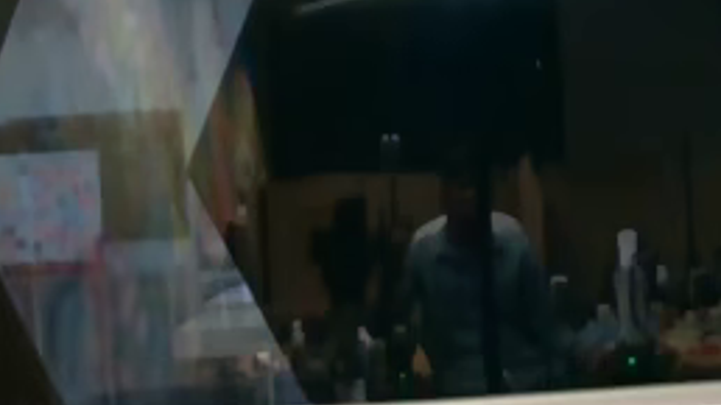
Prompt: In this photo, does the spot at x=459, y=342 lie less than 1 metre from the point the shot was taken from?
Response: Yep.

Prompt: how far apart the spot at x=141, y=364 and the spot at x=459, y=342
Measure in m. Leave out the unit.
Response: 0.28

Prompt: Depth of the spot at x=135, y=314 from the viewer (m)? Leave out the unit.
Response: 0.78

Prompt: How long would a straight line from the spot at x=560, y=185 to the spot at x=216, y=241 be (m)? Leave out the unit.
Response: 0.30

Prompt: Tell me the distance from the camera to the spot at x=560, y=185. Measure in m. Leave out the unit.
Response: 0.78

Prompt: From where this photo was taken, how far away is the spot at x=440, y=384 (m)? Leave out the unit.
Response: 0.78

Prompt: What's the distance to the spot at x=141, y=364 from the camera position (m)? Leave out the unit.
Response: 0.78

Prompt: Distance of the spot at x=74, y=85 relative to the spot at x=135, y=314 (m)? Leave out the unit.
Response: 0.20

